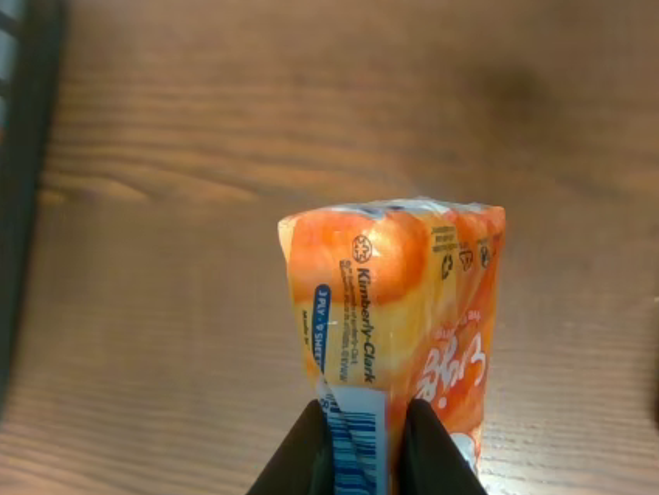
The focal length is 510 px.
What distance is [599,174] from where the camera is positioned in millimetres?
252

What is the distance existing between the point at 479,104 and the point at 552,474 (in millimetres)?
197

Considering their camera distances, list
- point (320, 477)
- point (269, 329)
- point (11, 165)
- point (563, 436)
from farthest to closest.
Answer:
point (11, 165) > point (269, 329) > point (563, 436) > point (320, 477)

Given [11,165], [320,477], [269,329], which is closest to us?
[320,477]

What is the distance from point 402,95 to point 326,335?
227mm

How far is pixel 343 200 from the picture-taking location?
287mm

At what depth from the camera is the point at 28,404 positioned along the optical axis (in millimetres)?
331

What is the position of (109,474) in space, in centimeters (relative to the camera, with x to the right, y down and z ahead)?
(-13.4, 13.8, 31.2)

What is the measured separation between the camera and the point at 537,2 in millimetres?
267

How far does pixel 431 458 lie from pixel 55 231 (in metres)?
0.331

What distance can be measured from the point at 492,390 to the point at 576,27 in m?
0.198

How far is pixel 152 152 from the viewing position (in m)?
0.322

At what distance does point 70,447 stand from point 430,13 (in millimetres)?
339

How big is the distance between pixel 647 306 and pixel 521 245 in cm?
6.8

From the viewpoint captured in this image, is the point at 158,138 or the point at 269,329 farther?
the point at 158,138

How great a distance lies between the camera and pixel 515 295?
0.846 ft

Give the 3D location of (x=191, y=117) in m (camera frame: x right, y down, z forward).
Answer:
(-0.085, -0.080, 0.317)

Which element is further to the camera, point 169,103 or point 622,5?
point 169,103

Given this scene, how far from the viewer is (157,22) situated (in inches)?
12.97

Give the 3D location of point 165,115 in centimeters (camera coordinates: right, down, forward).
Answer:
(-10.2, -8.3, 32.2)

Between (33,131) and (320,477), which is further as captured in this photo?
(33,131)

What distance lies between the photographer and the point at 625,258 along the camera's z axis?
0.245 meters

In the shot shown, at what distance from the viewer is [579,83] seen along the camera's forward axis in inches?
10.16
